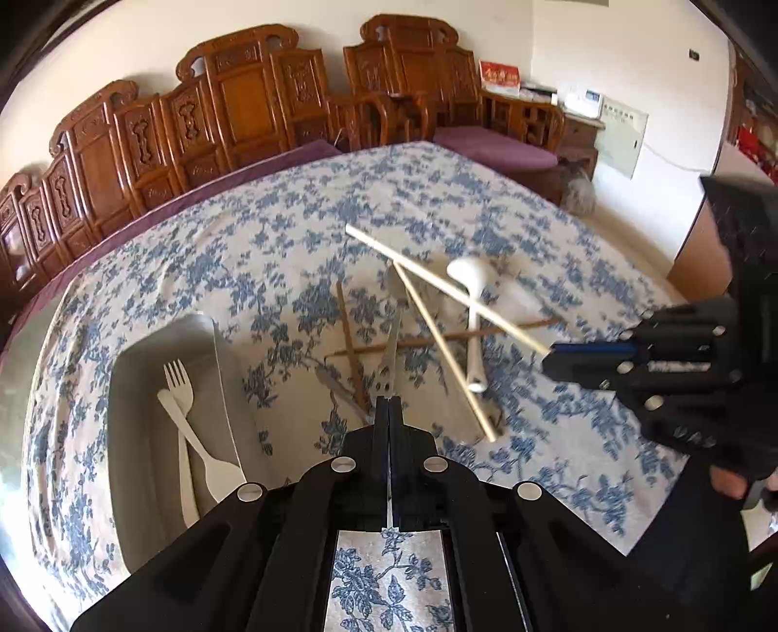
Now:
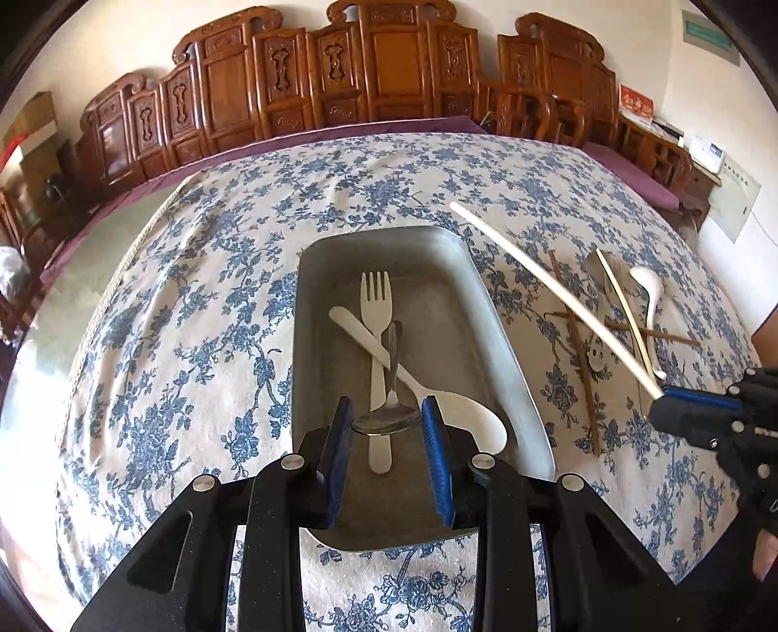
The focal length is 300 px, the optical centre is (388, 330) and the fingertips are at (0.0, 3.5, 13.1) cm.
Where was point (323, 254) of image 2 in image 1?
[127, 364]
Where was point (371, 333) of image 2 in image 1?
[182, 413]
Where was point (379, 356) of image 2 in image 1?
[186, 433]
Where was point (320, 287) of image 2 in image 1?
[137, 386]
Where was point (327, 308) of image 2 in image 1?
[155, 394]
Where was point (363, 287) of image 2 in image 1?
[167, 376]
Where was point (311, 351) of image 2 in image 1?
[135, 445]
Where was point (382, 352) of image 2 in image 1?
[188, 430]
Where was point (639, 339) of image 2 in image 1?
[446, 349]
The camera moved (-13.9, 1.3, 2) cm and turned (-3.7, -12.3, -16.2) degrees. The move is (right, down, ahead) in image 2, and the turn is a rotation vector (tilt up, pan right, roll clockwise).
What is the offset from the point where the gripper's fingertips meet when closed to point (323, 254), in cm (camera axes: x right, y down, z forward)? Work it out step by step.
In image 1: (127, 364)
Lens distortion: too large to triangulate
Depth ≈ 22.2 cm
Right of the camera ≈ -5.0 cm
Down from the camera ≈ -5.9 cm
Offset = (right, down, depth) − fingertips = (-5.0, -5.9, 22.2) − (0.0, 3.5, 13.1) = (-5.0, -9.4, 9.1) cm
Between the fingers? no
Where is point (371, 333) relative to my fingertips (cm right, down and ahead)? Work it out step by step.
In image 1: (182, 413)
Lens distortion: too large to triangulate
Depth ≈ 22.1 cm
Right of the camera = (x − centre x) × depth / focal length = (371 − 388) × 22.1 / 300 = -1.3 cm
Down from the camera = (y − centre y) × depth / focal length = (333 − 330) × 22.1 / 300 = 0.2 cm
Offset = (right, down, depth) − fingertips = (-1.3, 0.2, 22.1) − (0.0, 3.5, 13.1) = (-1.3, -3.3, 9.0) cm
Between the fingers? no
